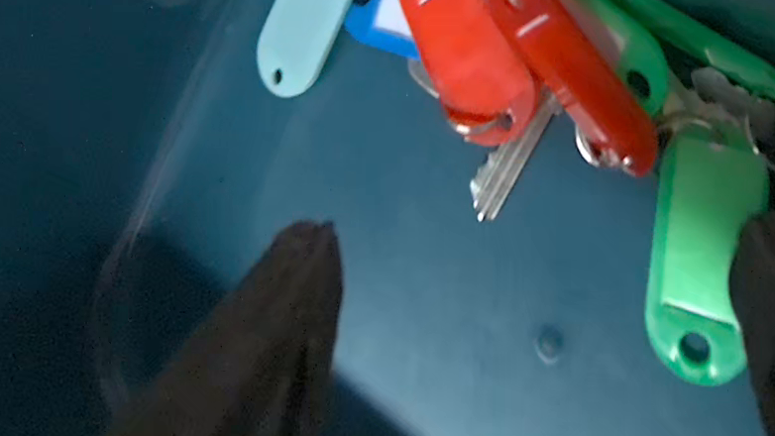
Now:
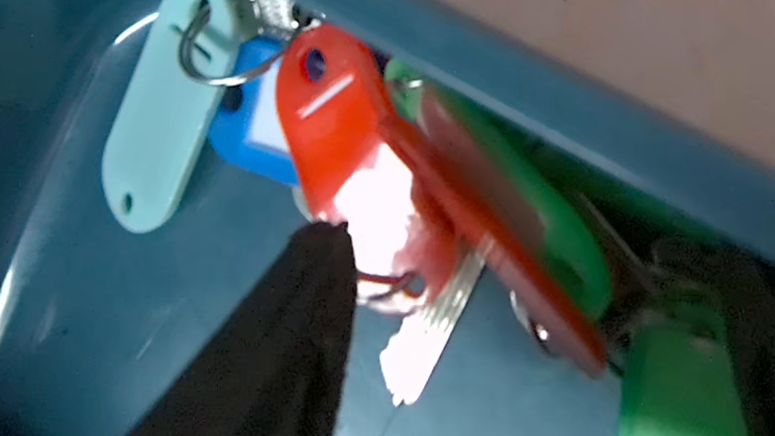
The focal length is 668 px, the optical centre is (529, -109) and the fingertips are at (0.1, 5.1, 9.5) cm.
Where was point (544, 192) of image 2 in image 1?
[623, 19]
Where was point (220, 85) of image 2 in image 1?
out of view
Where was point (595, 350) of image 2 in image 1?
[640, 154]
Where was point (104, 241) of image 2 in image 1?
[253, 110]
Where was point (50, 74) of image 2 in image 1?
out of view
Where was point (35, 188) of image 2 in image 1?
[196, 76]
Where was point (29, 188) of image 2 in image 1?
[190, 77]
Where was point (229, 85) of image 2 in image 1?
out of view
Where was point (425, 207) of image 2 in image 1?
[515, 54]
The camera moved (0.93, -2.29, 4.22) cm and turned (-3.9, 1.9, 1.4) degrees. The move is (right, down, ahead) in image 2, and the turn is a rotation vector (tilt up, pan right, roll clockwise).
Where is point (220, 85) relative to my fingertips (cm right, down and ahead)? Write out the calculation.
Same point in image 1: out of view, so can't triangulate
Estimated depth ~ 13.1 cm
Right of the camera ~ -6.1 cm
Down from the camera ~ 3.6 cm
From the fingertips = (right, down, depth) - fingertips = (-6.1, 3.6, 13.1) - (0.1, 5.1, 9.5) = (-6.2, -1.5, 3.6) cm
Is that point where the fingertips would close? no
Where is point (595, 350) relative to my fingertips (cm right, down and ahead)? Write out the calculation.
Same point in image 1: (640, 154)
Lens distortion: small
Corrected for the turn = (640, 154) rotated by (3.9, -1.9, -1.4) degrees = (621, 99)
Shift in y = 99 - 350 = -251 px
Pixels from centre = 99 - (-109) = 208 px
Depth = (focal length * move down - pixels from centre * move ahead) / shift = (668 * (-2.29) - 208 * 4.22) / (-251) = (-1529.72 - 877.76) / (-251) = -2407.48 / (-251) = 9.6 cm
Right of the camera ~ 0.9 cm
Down from the camera ~ 6.2 cm
From the fingertips = (right, down, depth) - fingertips = (0.9, 6.2, 9.6) - (0.1, 5.1, 9.5) = (0.8, 1.1, 0.1) cm
Is that point where the fingertips would close? maybe
